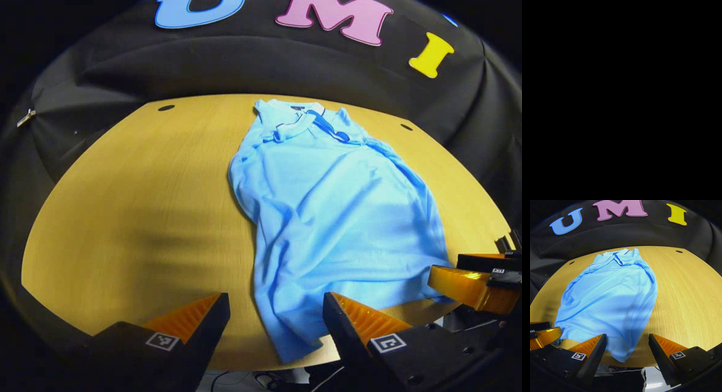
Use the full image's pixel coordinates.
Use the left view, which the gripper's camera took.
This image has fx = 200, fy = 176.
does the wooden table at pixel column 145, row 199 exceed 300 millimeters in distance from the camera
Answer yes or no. no
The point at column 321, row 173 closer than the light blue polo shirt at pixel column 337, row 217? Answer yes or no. no
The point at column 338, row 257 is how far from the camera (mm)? Maybe 169 millimeters.
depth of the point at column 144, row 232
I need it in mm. Estimated at 185 millimeters.
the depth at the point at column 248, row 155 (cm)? I'd say 28.3 centimeters.
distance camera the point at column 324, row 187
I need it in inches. Around 9.5 inches.
